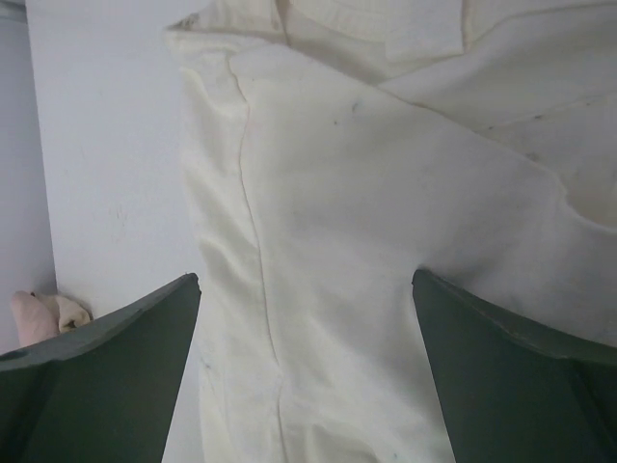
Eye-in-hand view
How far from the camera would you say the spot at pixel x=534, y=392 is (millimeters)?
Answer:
About 71 mm from the camera.
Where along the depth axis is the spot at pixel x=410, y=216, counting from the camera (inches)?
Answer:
5.8 in.
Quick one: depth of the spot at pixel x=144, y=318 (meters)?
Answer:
Approximately 0.100 m.
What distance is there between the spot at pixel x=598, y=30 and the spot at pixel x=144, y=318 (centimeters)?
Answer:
About 14.8 cm apart.
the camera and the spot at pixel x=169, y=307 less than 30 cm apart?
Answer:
yes
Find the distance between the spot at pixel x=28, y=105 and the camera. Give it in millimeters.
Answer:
The depth is 556 mm.
